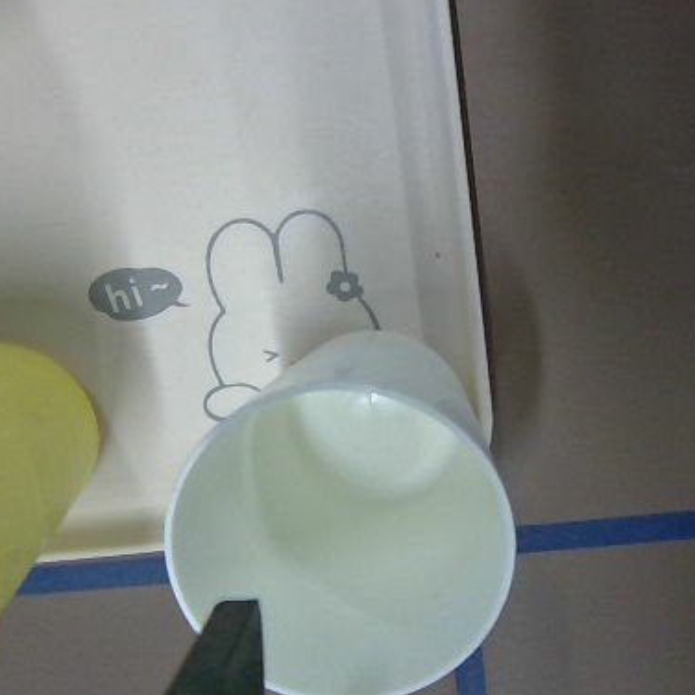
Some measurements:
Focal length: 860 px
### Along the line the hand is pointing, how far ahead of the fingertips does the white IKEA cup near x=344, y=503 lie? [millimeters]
108 mm

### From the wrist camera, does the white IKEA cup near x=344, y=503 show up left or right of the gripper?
left

